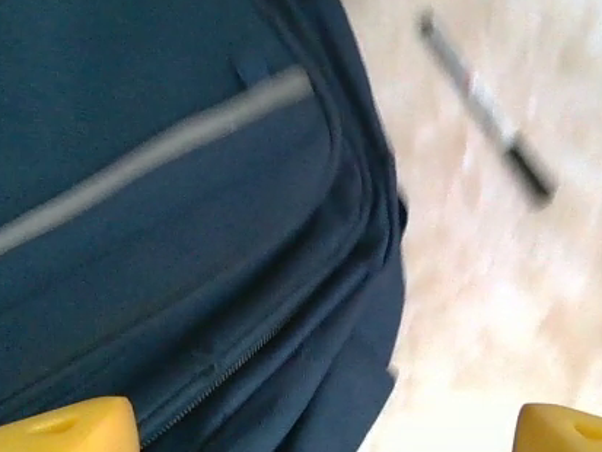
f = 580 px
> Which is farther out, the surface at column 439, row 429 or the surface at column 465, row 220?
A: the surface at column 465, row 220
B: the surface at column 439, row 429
A: the surface at column 465, row 220
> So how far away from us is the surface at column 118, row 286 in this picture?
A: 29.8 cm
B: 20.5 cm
B: 20.5 cm
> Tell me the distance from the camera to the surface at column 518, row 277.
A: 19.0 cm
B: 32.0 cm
B: 32.0 cm
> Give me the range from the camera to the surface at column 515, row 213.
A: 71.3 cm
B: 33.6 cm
B: 33.6 cm
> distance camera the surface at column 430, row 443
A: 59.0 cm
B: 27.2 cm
B: 27.2 cm
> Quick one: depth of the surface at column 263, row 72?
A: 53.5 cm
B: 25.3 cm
B: 25.3 cm
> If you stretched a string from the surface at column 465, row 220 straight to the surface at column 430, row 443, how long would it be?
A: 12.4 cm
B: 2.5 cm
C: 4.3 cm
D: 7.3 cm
A: 12.4 cm
